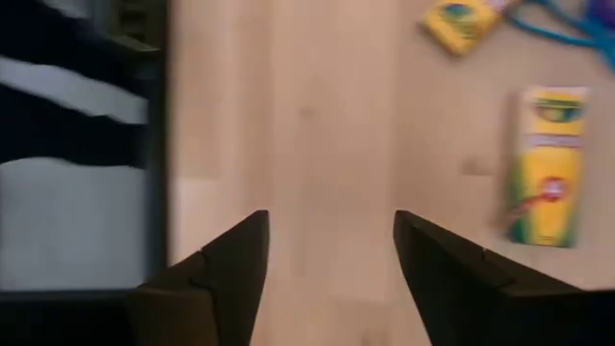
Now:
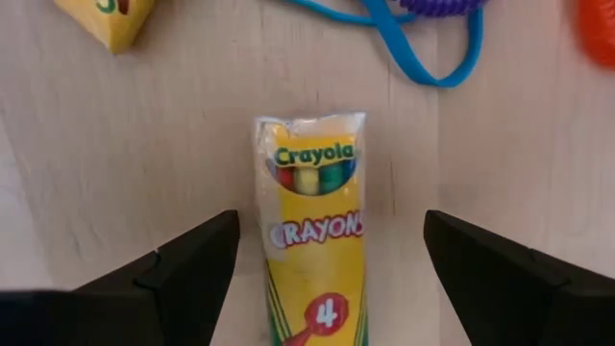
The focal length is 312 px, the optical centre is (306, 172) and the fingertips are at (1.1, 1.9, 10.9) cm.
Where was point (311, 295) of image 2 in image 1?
[546, 174]
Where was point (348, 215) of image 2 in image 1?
[574, 136]
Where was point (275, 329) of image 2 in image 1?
[514, 192]
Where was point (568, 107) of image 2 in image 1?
out of view
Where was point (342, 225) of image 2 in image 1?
[570, 140]
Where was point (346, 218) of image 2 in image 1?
[573, 137]
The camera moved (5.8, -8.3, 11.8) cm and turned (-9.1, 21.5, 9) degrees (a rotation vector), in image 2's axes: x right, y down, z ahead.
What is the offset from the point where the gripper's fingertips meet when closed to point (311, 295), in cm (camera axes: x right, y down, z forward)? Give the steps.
Same point in image 1: (546, 174)
Lens distortion: small
Corrected for the turn = (546, 174) rotated by (9.1, -21.5, -9) degrees = (393, 104)
Shift in y = 104 − 295 = -191 px
Pixels from centre = 104 − 172 = -68 px
Depth = (focal length × move down − pixels from centre × move ahead) ÷ shift = (312 × (-8.3) − (-68) × 11.8) ÷ (-191) = (-2589.6 − (-802.4)) ÷ (-191) = -1787.2 ÷ (-191) = 9.4 cm
Right of the camera = (x − centre x) × depth ÷ focal length = (311 − 306) × 9.4 ÷ 312 = 0.2 cm
Down from the camera = (y − centre y) × depth ÷ focal length = (295 − 172) × 9.4 ÷ 312 = 3.7 cm
From the fingertips = (right, down, depth) − fingertips = (0.2, 3.7, 9.4) − (1.1, 1.9, 10.9) = (-0.9, 1.8, -1.5) cm
Would the fingertips close on that exact spot? maybe
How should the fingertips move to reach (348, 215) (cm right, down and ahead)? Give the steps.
Same point in image 1: (574, 136)
Lens distortion: small
Corrected for the turn = (574, 136) rotated by (9.1, -21.5, -9) degrees = (410, 70)
Shift in y = 70 − 215 = -145 px
Pixels from centre = 70 − 172 = -102 px
Depth = (focal length × move down − pixels from centre × move ahead) ÷ shift = (312 × (-8.3) − (-102) × 11.8) ÷ (-145) = (-2589.6 − (-1203.6)) ÷ (-145) = -1386 ÷ (-145) = 9.6 cm
Right of the camera = (x − centre x) × depth ÷ focal length = (348 − 306) × 9.6 ÷ 312 = 1.3 cm
Down from the camera = (y − centre y) × depth ÷ focal length = (215 − 172) × 9.6 ÷ 312 = 1.3 cm
From the fingertips = (right, down, depth) − fingertips = (1.3, 1.3, 9.6) − (1.1, 1.9, 10.9) = (0.2, -0.6, -1.3) cm
Would the fingertips close on that exact spot? yes
